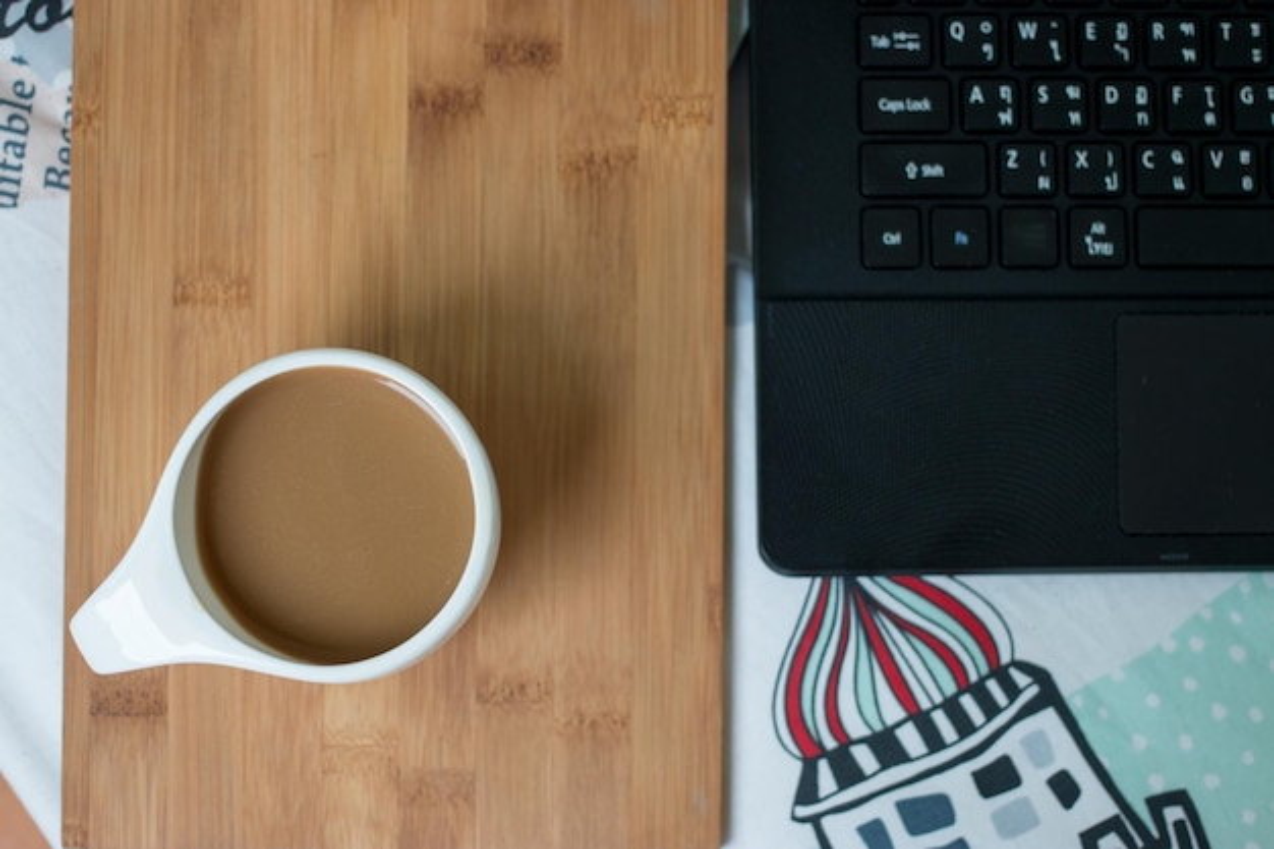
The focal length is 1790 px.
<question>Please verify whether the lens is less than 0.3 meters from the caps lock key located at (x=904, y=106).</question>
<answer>No</answer>
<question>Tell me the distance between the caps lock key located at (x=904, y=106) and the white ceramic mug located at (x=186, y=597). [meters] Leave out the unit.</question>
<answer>0.249</answer>
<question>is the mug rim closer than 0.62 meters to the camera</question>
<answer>Yes</answer>
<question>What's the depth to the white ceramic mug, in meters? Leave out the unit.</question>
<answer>0.462</answer>
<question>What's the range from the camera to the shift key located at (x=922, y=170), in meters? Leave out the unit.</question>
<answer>0.528</answer>
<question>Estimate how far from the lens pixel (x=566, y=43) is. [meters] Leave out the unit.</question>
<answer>0.525</answer>
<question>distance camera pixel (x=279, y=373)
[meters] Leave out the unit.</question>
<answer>0.463</answer>
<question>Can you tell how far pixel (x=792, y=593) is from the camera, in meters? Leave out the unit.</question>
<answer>0.564</answer>
